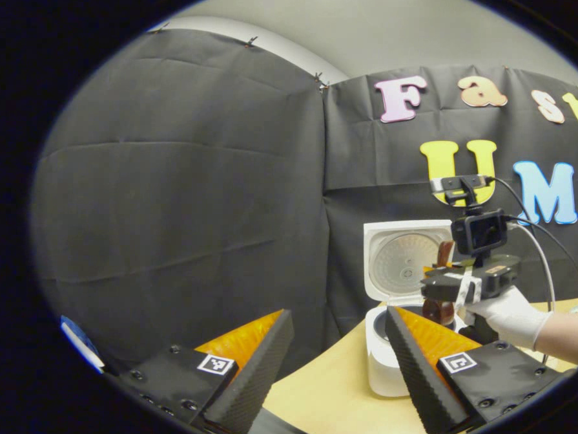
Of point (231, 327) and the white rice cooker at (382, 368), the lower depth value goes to the white rice cooker at (382, 368).
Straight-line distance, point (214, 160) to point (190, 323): 658 millimetres.
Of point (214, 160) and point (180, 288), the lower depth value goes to point (180, 288).
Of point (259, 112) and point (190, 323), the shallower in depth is point (190, 323).
